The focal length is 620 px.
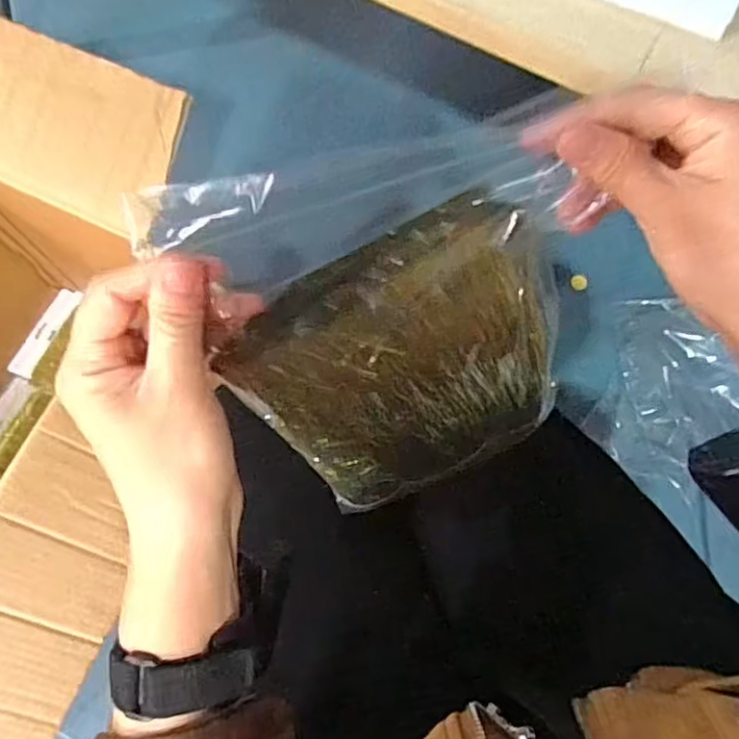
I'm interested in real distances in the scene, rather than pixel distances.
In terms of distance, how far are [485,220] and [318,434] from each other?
5.54 inches

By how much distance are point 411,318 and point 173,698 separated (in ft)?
0.653

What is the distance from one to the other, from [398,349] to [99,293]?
144 mm

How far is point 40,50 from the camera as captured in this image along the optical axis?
0.681 metres

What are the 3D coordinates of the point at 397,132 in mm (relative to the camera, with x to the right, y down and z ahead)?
(61, -511, 1334)

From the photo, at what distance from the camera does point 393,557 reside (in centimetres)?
48.3

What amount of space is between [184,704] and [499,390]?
0.226 meters

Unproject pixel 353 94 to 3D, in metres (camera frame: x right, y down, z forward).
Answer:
(-0.034, -0.587, 1.323)

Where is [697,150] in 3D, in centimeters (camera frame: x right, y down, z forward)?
(13.5, -9.0, 25.5)

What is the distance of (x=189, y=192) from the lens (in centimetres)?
24.6

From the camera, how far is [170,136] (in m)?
0.661

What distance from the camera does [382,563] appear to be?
0.478m

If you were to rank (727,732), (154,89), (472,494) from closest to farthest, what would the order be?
(727,732), (472,494), (154,89)

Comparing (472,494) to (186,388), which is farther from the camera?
(472,494)

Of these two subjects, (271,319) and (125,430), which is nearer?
(125,430)

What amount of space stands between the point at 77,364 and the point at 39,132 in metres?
0.576

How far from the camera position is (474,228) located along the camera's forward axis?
297 millimetres

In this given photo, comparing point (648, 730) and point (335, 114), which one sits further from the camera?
point (335, 114)

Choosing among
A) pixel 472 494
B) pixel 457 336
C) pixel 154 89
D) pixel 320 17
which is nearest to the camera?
pixel 457 336

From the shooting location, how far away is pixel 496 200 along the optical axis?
0.952 feet

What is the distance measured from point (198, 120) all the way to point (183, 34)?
0.716 feet

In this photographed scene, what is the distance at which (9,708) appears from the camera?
1.875ft

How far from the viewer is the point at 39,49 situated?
681mm
